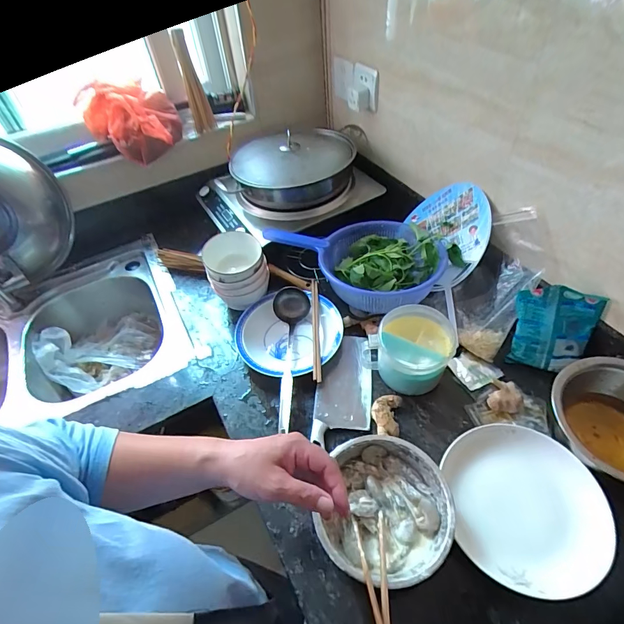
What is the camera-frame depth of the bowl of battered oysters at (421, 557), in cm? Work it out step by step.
Edges: (389, 436), (390, 589)
Actual span across the view ≈ 20.3 cm
Span in the image = √((390 − 389)² + (589 − 436)²) = 153 px
Focal length ≈ 380 px
Depth = focal length × actual span ÷ span in the image = 380 × 20.3 ÷ 153 = 50.4 cm
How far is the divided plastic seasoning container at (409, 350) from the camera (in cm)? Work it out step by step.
Edges: (414, 304), (414, 396)
Actual span across the view ≈ 15.5 cm
Span in the image = 396 − 304 = 92 px
Depth = focal length × actual span ÷ span in the image = 380 × 15.5 ÷ 92 = 64.0 cm
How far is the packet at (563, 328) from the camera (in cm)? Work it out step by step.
Edges: (516, 297), (601, 318)
Actual span across the view ≈ 14.3 cm
Span in the image = √((601 − 516)² + (318 − 297)²) = 88 px
Depth = focal length × actual span ÷ span in the image = 380 × 14.3 ÷ 88 = 61.8 cm
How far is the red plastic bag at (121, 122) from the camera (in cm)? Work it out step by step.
Edges: (84, 122), (181, 122)
Actual span across the view ≈ 22.3 cm
Span in the image = 181 − 84 = 97 px
Depth = focal length × actual span ÷ span in the image = 380 × 22.3 ÷ 97 = 87.4 cm
